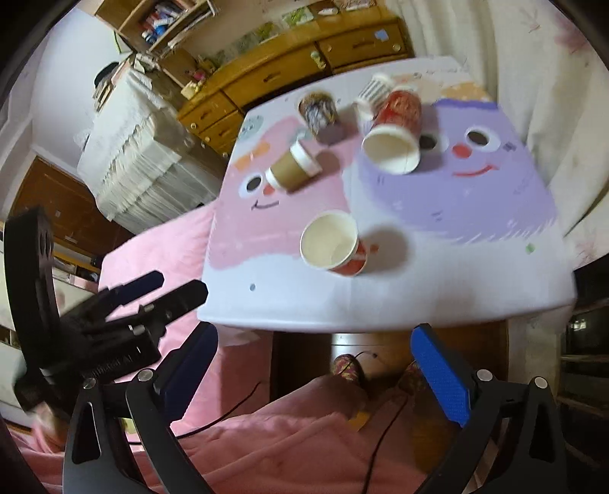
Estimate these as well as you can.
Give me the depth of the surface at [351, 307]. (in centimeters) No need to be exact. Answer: 33 cm.
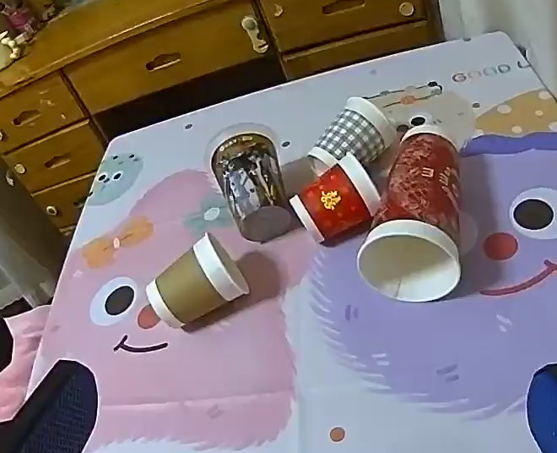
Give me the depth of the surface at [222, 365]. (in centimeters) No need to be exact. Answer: 52 cm.
